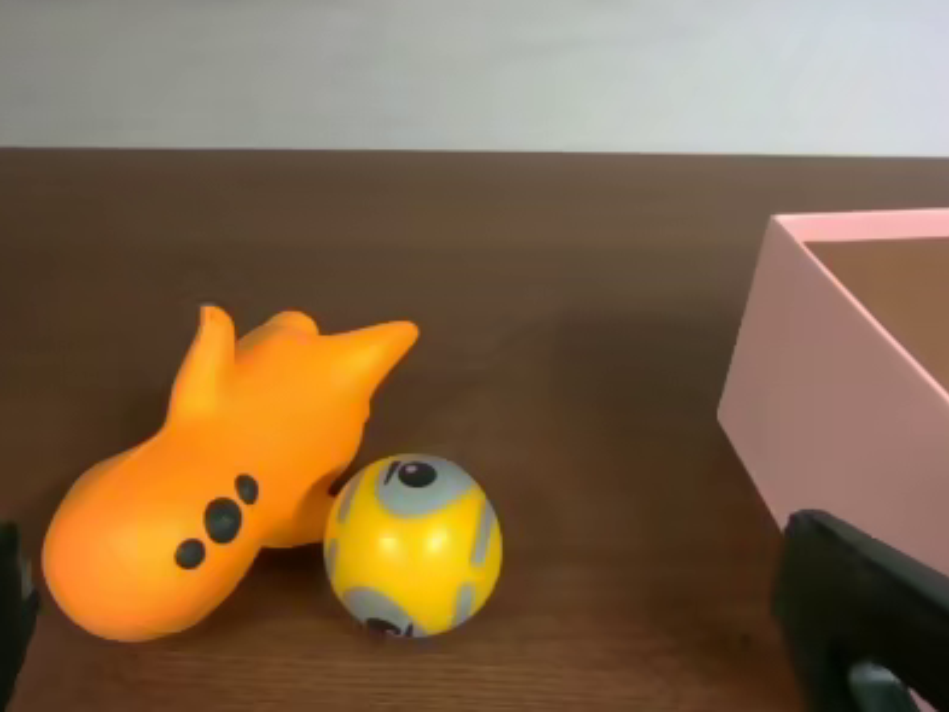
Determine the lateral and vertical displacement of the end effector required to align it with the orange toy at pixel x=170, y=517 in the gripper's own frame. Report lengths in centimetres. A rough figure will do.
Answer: left: 7 cm, down: 10 cm
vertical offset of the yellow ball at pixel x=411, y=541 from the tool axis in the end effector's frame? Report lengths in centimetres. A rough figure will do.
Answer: down: 10 cm
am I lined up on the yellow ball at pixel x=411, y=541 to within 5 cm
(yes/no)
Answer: no
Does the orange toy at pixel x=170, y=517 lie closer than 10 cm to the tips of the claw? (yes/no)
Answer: no
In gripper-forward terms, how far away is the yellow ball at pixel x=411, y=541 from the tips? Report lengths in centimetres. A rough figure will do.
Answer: 11 cm
